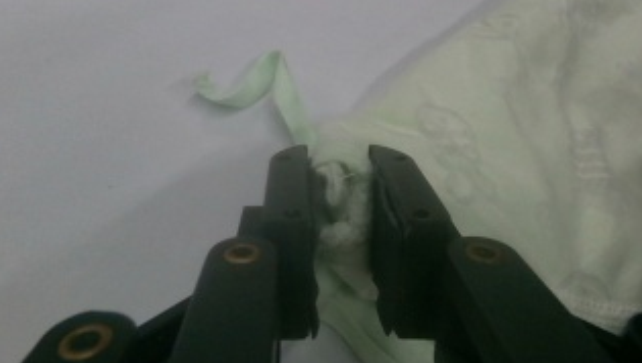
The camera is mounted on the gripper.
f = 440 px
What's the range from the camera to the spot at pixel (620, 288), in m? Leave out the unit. 0.117
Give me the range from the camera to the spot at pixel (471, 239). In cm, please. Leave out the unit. 7.5
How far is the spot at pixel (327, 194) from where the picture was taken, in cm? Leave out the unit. 9.5
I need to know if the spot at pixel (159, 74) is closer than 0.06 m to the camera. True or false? False.
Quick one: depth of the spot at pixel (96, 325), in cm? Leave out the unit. 5.9
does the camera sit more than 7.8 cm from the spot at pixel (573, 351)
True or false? False.
